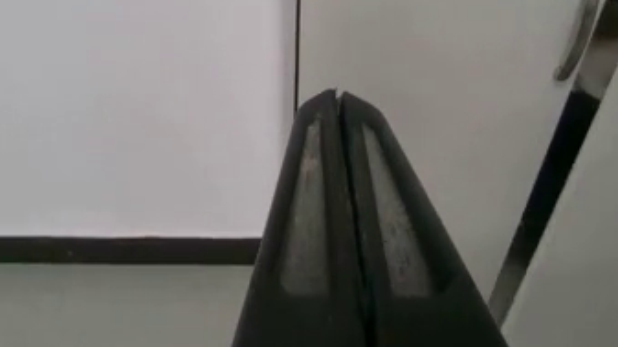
Operator: What's the depth to the cabinet at [475, 76]? A rough figure will do.
Robot: 491 mm
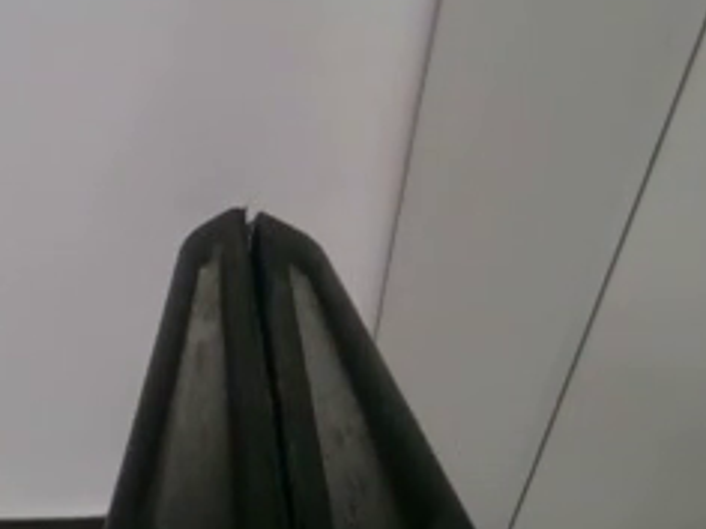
Operator: What's the depth to point [459, 267]? A rough figure will do.
Robot: 584 mm
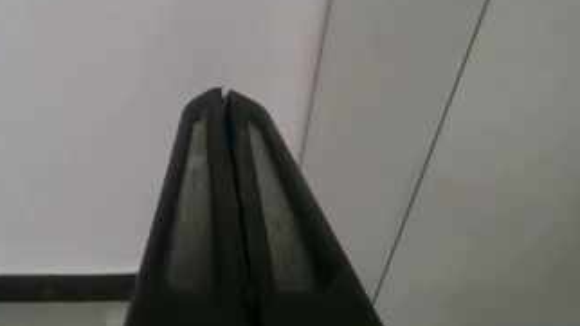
Operator: What's the depth to point [314, 49]? A rough figure will do.
Robot: 673 mm
